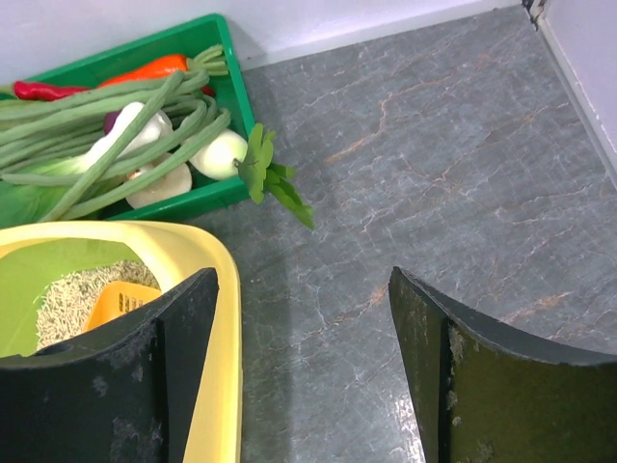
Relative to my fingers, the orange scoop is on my left.
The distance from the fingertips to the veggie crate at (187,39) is forty-five centimetres.
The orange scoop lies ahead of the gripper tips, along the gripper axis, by twelve centimetres.
